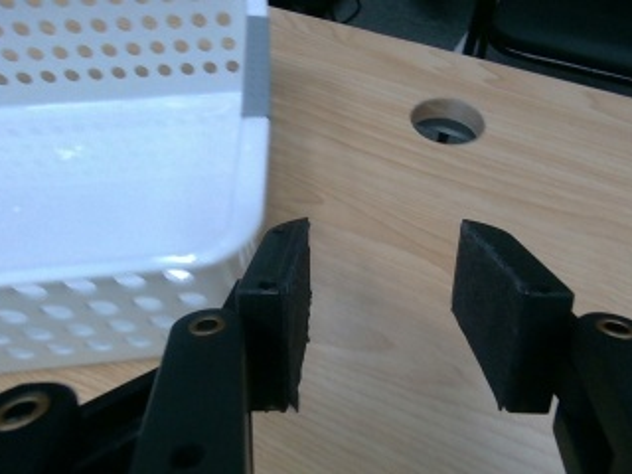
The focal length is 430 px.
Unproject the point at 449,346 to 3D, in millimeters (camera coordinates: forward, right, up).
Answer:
(190, 60, -49)

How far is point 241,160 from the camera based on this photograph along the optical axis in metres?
0.148

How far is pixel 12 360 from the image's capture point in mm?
175

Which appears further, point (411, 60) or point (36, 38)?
point (411, 60)

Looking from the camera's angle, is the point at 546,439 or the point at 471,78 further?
the point at 471,78

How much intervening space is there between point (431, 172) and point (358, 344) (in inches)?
4.70

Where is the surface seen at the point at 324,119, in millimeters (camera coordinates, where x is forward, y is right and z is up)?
(289, 6, 79)

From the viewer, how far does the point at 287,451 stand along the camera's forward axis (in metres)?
0.168

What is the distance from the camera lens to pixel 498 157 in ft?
0.864

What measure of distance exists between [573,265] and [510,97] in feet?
0.471

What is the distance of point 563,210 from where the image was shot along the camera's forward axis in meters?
0.235

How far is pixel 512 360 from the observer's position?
0.240ft

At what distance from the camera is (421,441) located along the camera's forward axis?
168 millimetres

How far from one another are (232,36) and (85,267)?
20.3cm

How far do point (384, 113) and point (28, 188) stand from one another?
0.222 meters

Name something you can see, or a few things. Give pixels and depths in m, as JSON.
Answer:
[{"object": "basket", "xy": [72, 198], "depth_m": 0.250}]

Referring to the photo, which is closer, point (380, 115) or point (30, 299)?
point (30, 299)

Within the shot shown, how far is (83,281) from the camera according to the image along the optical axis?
128 mm
